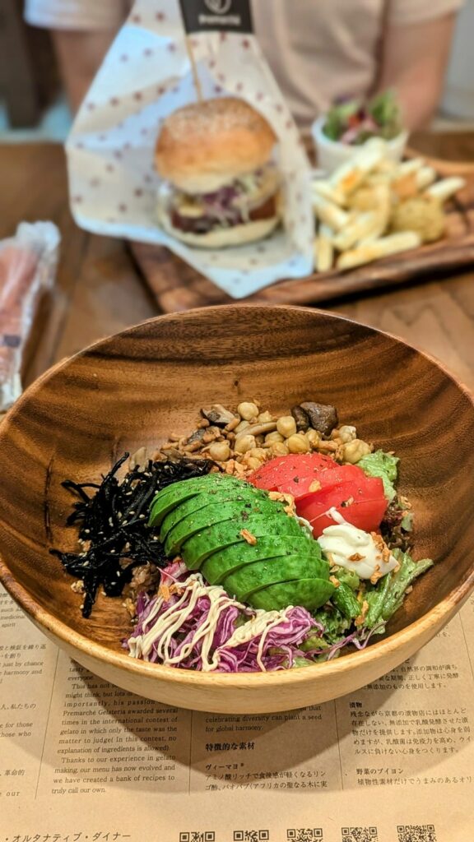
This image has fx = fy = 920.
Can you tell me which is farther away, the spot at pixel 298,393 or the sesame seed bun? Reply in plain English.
The sesame seed bun.
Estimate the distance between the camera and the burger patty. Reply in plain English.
It's about 27.6 inches away.
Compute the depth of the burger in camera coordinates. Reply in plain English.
I'd say 26.9 inches.
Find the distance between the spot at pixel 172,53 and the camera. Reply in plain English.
About 26.5 inches.
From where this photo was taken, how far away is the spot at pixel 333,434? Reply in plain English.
The spot at pixel 333,434 sits about 20.4 inches away.
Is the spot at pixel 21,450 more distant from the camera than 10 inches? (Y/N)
Y
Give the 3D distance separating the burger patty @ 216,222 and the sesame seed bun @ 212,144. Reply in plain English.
roughly 2.3 inches
